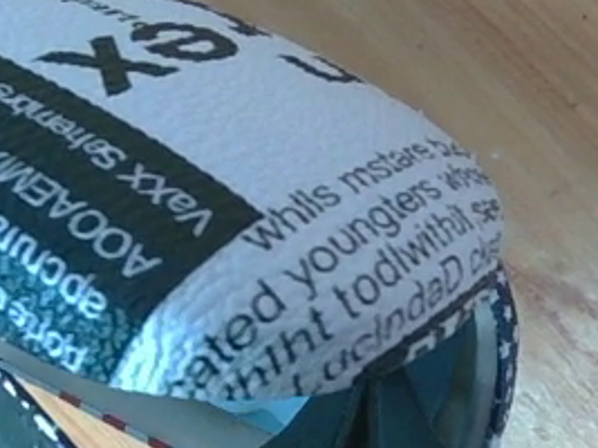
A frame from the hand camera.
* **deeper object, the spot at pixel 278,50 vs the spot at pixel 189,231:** spot at pixel 278,50
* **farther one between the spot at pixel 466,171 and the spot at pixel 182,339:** spot at pixel 466,171
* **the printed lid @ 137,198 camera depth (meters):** 0.08
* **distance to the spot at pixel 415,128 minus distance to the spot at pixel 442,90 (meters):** -0.05
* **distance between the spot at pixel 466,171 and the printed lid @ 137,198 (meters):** 0.04
